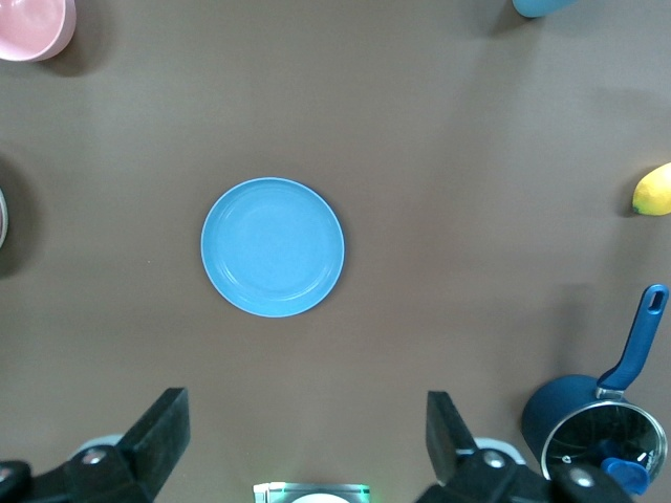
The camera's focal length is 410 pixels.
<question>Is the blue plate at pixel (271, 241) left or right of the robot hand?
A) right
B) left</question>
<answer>B)</answer>
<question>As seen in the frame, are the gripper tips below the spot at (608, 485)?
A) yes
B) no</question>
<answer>B)</answer>
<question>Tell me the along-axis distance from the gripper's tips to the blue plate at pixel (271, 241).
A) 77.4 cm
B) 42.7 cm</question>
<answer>B)</answer>
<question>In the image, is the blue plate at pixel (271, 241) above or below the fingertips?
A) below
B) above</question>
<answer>B)</answer>
